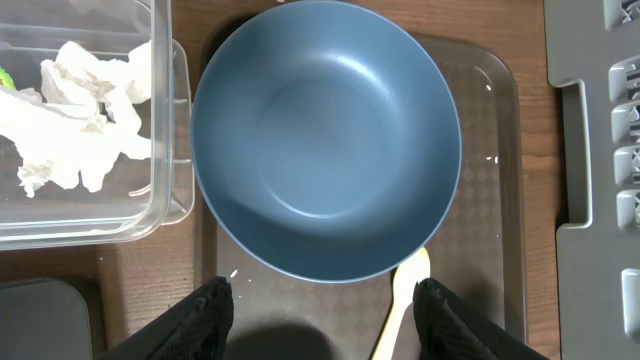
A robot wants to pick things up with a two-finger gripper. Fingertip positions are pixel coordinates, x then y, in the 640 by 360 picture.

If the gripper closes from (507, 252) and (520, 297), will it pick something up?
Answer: No

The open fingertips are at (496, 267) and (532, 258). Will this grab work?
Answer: Yes

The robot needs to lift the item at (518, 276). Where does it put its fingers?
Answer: [[494, 272], [533, 278]]

